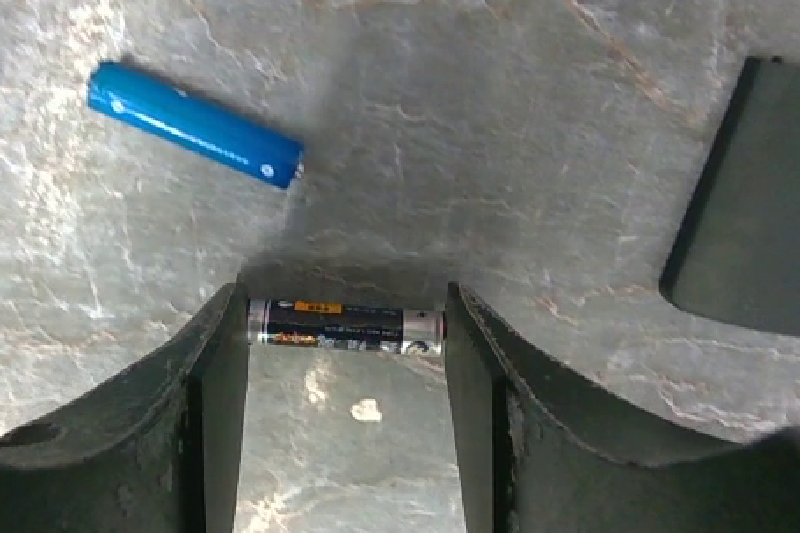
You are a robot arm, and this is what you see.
the small dark battery at [276, 321] depth estimate - 15cm.
the blue battery at [123, 94] len - 4cm.
depth at the blue battery at [123, 94] - 13cm.
